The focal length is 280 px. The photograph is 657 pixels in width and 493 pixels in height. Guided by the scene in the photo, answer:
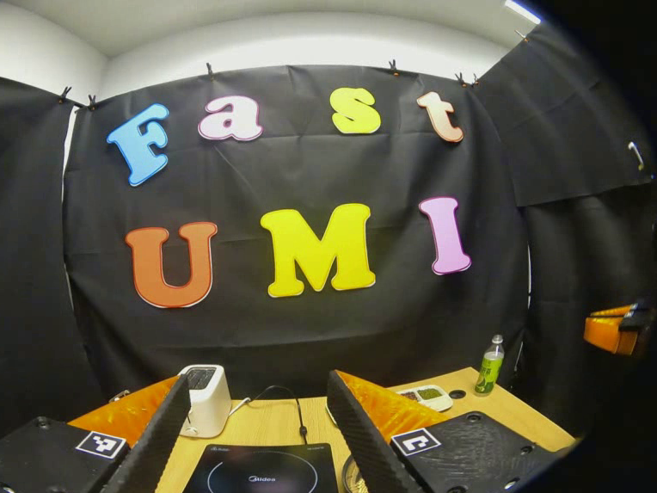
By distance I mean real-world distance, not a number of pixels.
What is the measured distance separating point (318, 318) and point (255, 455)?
0.503 meters

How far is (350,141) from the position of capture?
0.915 metres

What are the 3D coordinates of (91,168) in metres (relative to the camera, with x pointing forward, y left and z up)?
(0.701, 0.850, 0.360)

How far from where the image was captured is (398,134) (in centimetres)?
95.9

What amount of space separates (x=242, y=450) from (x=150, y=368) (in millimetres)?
504

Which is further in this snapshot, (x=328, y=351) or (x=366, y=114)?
(x=366, y=114)

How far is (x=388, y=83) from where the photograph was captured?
0.998 meters

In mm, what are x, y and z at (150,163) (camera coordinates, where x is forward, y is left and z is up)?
(758, 590, 342)

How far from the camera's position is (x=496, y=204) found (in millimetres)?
963

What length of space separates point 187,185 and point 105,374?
0.845 m

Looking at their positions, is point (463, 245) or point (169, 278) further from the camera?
point (463, 245)

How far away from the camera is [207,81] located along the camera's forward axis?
2.731 ft

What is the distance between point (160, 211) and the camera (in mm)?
757

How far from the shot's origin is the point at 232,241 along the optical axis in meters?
0.799

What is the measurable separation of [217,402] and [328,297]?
1.569 feet

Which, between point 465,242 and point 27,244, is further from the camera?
point 465,242

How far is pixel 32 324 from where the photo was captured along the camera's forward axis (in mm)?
419

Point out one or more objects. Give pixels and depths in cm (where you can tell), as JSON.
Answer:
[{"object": "flat black glass induction cooktop", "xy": [260, 492]}, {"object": "white boxy toaster", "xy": [207, 398], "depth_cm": 46.8}]
